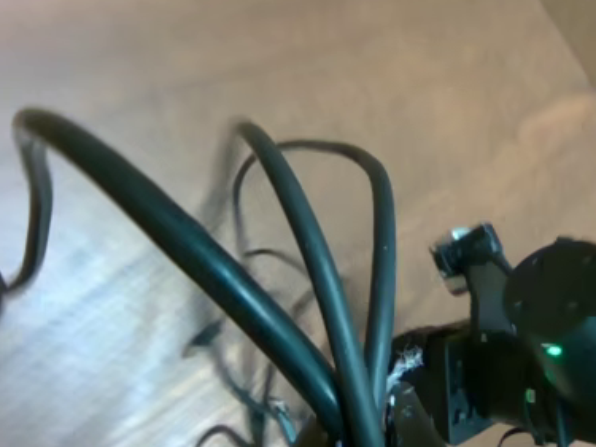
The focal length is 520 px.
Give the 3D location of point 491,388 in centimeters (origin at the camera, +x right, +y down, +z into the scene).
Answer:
(11.8, 10.1, 30.1)

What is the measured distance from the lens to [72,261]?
0.401 m

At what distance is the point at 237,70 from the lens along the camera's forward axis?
508 mm

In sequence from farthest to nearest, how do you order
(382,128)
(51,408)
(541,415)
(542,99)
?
1. (542,99)
2. (382,128)
3. (51,408)
4. (541,415)

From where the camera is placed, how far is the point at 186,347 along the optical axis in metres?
0.413

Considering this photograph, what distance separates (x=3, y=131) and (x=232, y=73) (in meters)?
0.193

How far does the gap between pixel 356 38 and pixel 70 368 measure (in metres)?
0.434

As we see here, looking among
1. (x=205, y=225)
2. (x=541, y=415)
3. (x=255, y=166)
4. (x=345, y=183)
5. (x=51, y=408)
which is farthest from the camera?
(x=345, y=183)

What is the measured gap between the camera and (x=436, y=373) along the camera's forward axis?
30.7 cm

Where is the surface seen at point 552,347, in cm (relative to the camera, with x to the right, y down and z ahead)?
(11.6, 5.7, 22.2)

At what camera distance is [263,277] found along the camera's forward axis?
1.491 feet

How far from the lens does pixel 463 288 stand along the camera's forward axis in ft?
1.085

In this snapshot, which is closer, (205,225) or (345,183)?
(205,225)

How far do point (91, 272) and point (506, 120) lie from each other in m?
0.527

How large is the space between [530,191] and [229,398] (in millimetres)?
453

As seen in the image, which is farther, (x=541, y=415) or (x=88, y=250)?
(x=88, y=250)

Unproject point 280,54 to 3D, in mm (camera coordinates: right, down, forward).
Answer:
(-16, -172, 536)

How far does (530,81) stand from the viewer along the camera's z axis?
0.709 m

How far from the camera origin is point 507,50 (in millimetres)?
709

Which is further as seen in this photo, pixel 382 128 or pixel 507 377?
pixel 382 128

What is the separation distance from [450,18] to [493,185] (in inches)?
9.52

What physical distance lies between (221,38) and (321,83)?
0.108 meters

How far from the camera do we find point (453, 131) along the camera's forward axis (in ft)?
2.003
